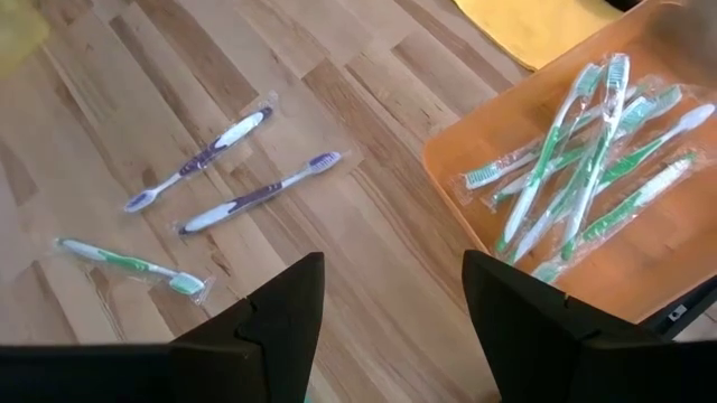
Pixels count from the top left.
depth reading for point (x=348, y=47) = 39 centimeters.
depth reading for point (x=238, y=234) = 36 centimeters.
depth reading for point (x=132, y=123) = 41 centimeters.
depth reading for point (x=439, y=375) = 31 centimeters.
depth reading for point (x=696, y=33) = 29 centimeters.
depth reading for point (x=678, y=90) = 31 centimeters.
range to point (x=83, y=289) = 38 centimeters.
